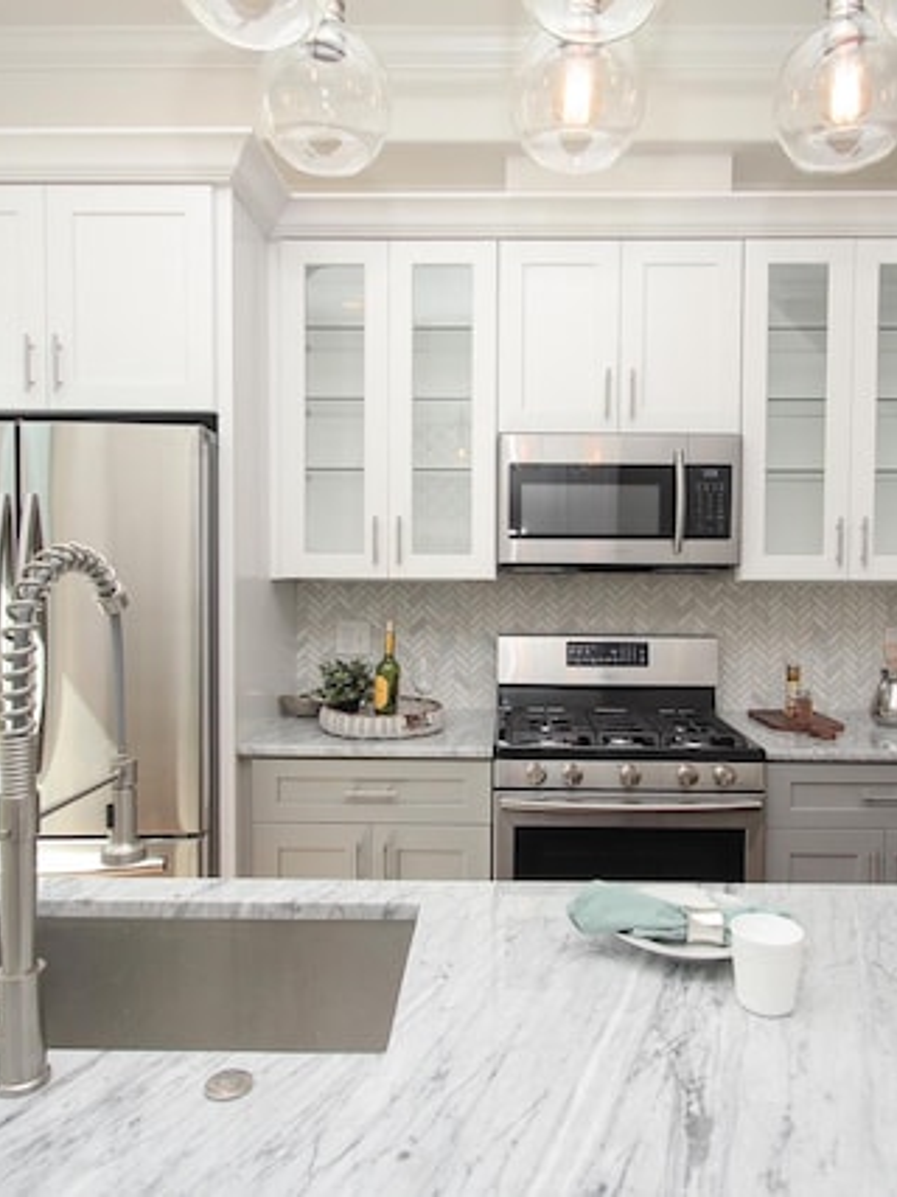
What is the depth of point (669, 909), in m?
1.133
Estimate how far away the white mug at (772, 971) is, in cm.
96.9
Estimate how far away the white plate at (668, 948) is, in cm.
108.1
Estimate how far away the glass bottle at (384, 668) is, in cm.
264.5
